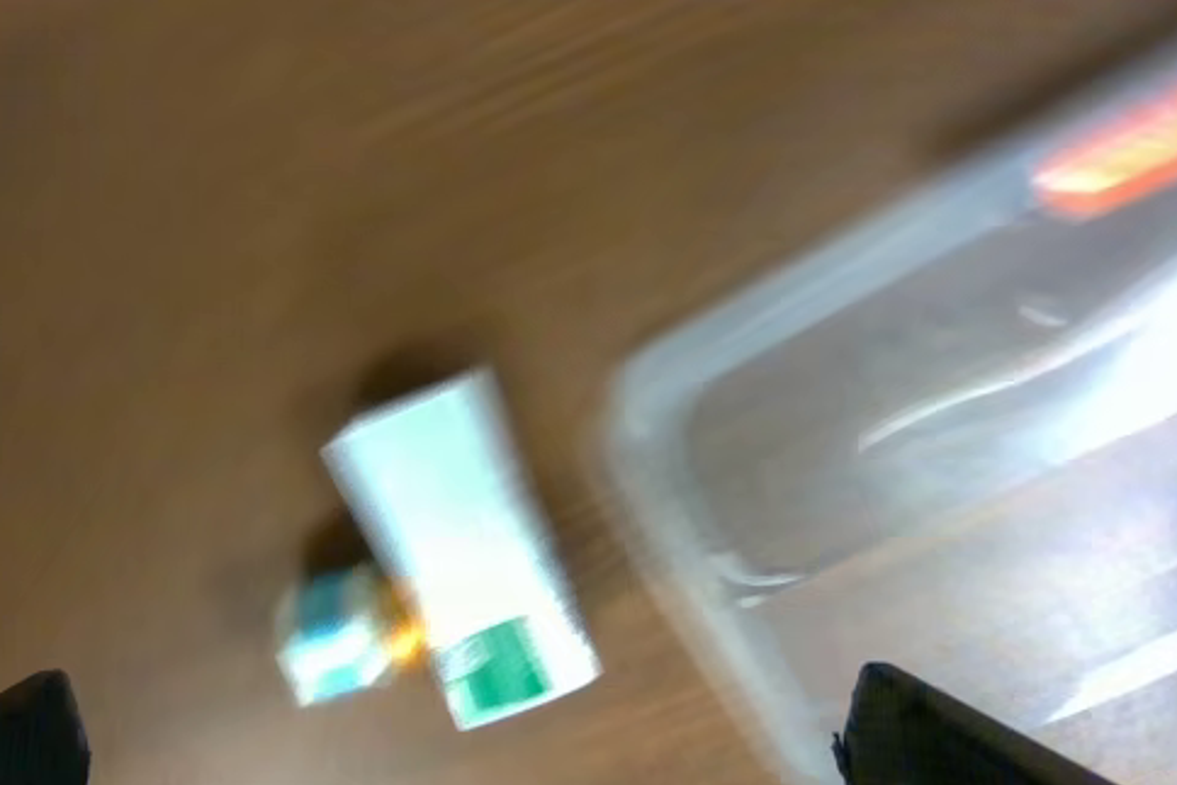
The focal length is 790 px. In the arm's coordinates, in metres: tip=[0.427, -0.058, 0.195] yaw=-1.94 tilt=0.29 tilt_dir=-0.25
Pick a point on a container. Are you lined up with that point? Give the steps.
Container: at (925, 443)
Going straight down, the gripper lands at: (491, 441)
Error right in the image ~ 0.162 m
Error up in the image ~ -0.003 m
Image right, in the arm's axes = (cos(yaw), sin(yaw)) = (cos(-1.94), sin(-1.94)) = (-0.361, -0.933)
Image up, in the arm's axes = (-sin(yaw), cos(yaw)) = (0.933, -0.361)
Move = error right * image right + error up * image up = 0.162 * (-0.361, -0.933) + (-0.003) * (0.933, -0.361) = (-0.061, -0.150) m
Goal = tip + move = (0.427, -0.058) + (-0.061, -0.150) = (0.366, -0.208) m
Distance to move = sqrt((-0.061)**2 + (-0.150)**2) = 0.162 m
Lined up (within 0.02 m)? 0.162 >= 0.02, so no
